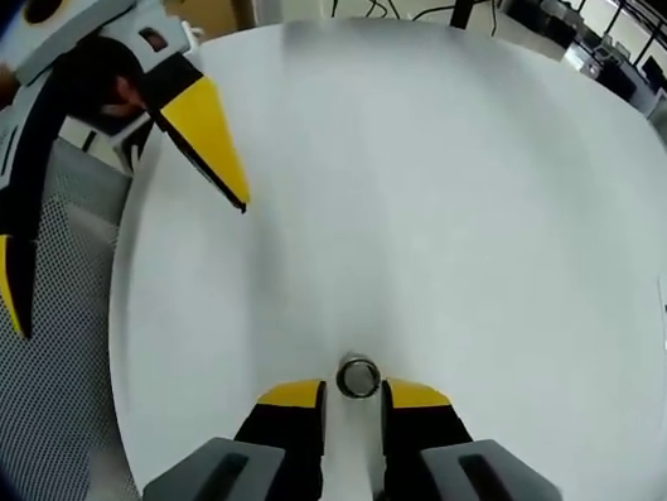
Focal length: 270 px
Looking at this photo, what's the depth of the spot at pixel (373, 324)?
A: 0.139 m
B: 0.071 m
A: 0.139 m

the depth at the spot at pixel (327, 375)?
A: 0.130 m
B: 0.213 m
A: 0.130 m

please estimate depth for the spot at pixel (249, 126)
A: 0.122 m
B: 0.046 m
C: 0.197 m
D: 0.075 m
C: 0.197 m

Does the spot at pixel (318, 398) or the spot at pixel (275, 312) sit farther from the camera?
A: the spot at pixel (318, 398)
B: the spot at pixel (275, 312)
B: the spot at pixel (275, 312)

What's the z-distance of the spot at pixel (568, 293) from the camera?
A: 0.138 m
B: 0.577 m
C: 0.282 m
D: 0.067 m
A: 0.138 m

Tell me how far it is between the spot at pixel (249, 126) and the spot at pixel (318, 398).
A: 0.202 m
B: 0.131 m
A: 0.202 m

